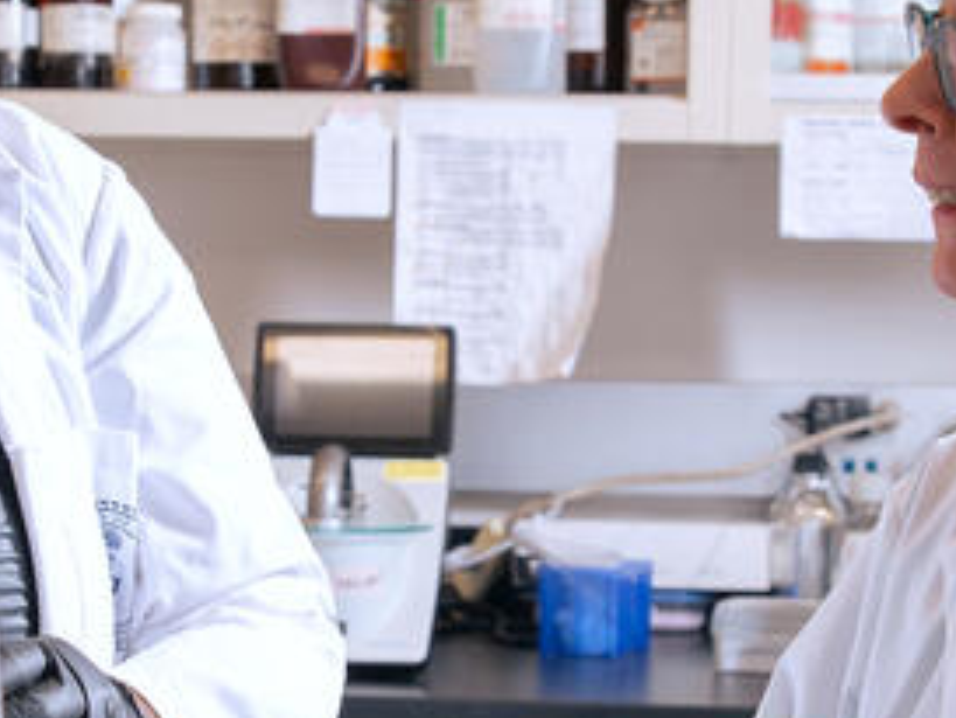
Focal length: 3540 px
1. So how far away from us is the amber glass bottle seen at <236, 1> in this picture in metres? Answer in a sentence.
The estimated depth of the amber glass bottle seen at <236, 1> from the camera is 3.2 meters.
2. need distance the taped paper note seen at <506, 232> to the white plastic bottle seen at <523, 1>
In metres, please. Answer in a sentence.
The segment joining the taped paper note seen at <506, 232> and the white plastic bottle seen at <523, 1> has a length of 0.2 meters.
3. Answer this for the image: the taped paper note seen at <506, 232> closer to the camera than point <96, 495>? Yes or no?
no
4. I'd like the distance from the camera to the white plastic bottle seen at <523, 1>. In metres, please. Answer in a sentence.
The white plastic bottle seen at <523, 1> lies at roughly 3.2 meters from the camera.
5. depth from camera for point <22, 148>
In metres, please. Answer in a sentence.
The depth of point <22, 148> is 2.2 meters.
6. Point <439, 113> is how far from the camera in metres? Answer in a sentence.
From where the picture was taken, point <439, 113> is about 3.2 meters away.
7. Say the depth of point <180, 607>. In metres, please. Answer in a sentence.
Point <180, 607> sits 2.1 meters from the camera.
8. If I drew a straight line from point <439, 113> to the amber glass bottle seen at <236, 1>, how long would it be in metres? Answer in a sentence.
The segment joining point <439, 113> and the amber glass bottle seen at <236, 1> has a length of 0.2 meters.
